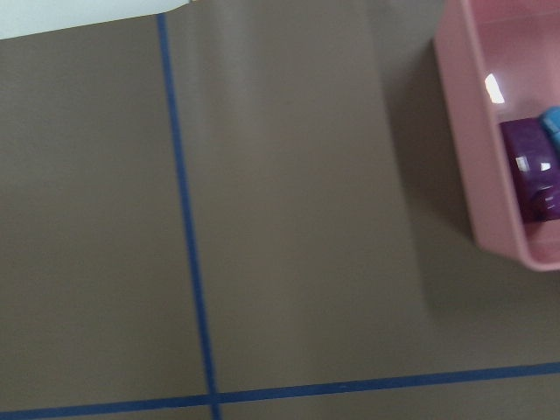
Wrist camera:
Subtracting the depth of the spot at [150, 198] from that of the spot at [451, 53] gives -0.066 metres.
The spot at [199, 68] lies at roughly 0.422 metres from the camera.
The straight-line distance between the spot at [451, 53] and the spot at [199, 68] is 0.242 metres.
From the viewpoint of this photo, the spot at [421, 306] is 0.391 metres away.
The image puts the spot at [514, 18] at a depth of 0.393 metres.
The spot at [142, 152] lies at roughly 0.423 metres from the camera.
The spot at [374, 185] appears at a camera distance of 0.400 metres.
